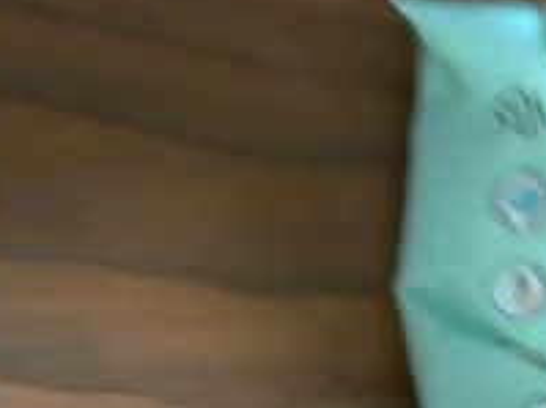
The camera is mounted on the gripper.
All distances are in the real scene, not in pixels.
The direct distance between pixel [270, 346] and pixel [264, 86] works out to 5.1 centimeters.
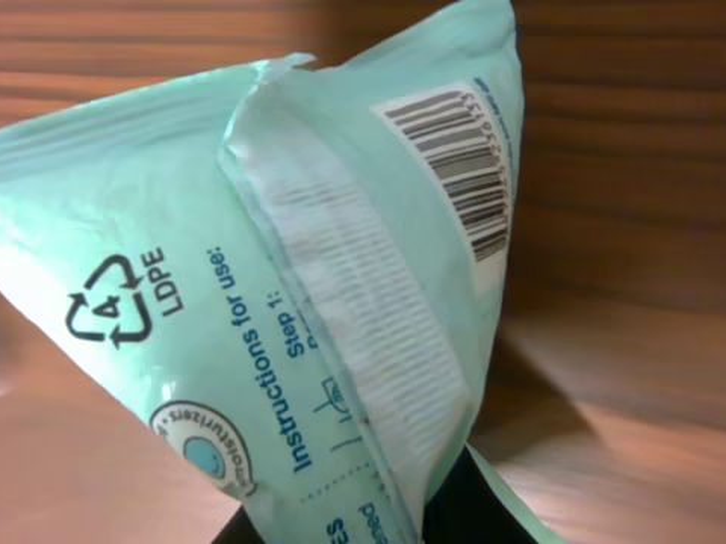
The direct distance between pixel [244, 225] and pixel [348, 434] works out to 3.1 centimeters.
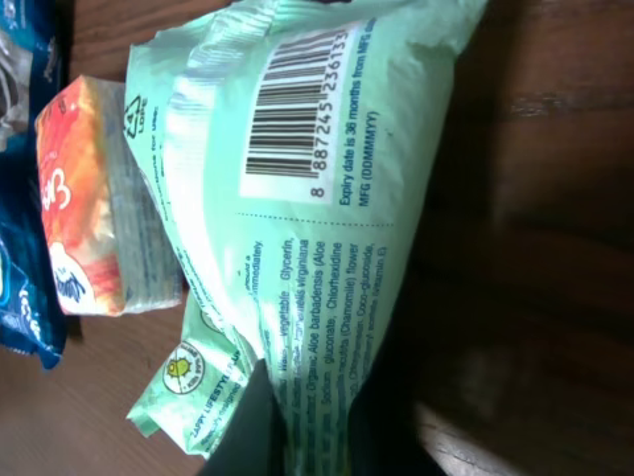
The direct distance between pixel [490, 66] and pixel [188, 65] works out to 5.8 centimeters.
